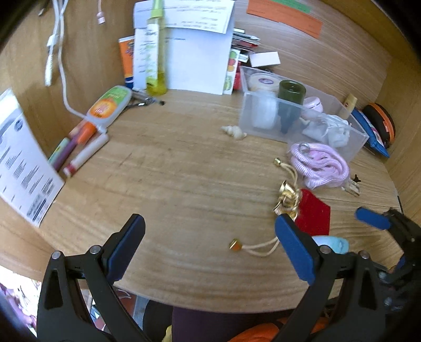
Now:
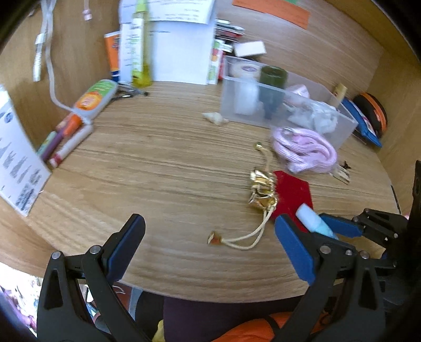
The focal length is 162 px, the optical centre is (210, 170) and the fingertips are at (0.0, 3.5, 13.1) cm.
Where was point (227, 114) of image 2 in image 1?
[246, 127]
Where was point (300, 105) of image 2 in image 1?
[315, 119]
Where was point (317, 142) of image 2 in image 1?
[331, 157]
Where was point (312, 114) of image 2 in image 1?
[327, 129]
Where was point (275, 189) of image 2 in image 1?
[298, 204]
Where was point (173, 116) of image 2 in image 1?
[191, 128]
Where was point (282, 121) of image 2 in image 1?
[297, 134]
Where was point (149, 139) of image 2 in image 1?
[168, 152]
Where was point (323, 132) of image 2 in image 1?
[336, 147]
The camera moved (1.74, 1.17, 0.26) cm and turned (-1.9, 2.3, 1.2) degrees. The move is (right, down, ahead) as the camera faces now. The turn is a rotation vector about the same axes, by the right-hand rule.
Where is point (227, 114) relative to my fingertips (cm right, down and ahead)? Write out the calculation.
Same point in image 1: (246, 127)
Lens distortion: small
Corrected for the turn = (246, 127) rotated by (1.9, -2.3, -1.2) degrees = (239, 121)
Shift in x = 239 - 227 = 12 px
Pixels from centre = 239 - 210 = 29 px
Depth = (focal length · move right - pixels from centre · move ahead) / shift = (162 · 1.74 - 29 · 0.26) / 12 = (281.88 - 7.54) / 12 = 274.34 / 12 = 22.9 cm
Right of the camera ≈ 2.4 cm
Down from the camera ≈ -8.3 cm
Offset = (right, down, depth) - fingertips = (2.4, -8.3, 22.9) - (0.0, 3.5, 13.1) = (2.4, -11.8, 9.8) cm
Between the fingers? no
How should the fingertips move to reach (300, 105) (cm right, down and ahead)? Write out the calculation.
Same point in image 1: (315, 119)
Lens distortion: too large to triangulate
Depth ≈ 20.2 cm
Right of the camera ≈ 13.5 cm
Down from the camera ≈ -9.8 cm
Offset = (right, down, depth) - fingertips = (13.5, -9.8, 20.2) - (0.0, 3.5, 13.1) = (13.5, -13.3, 7.1) cm
Between the fingers? no
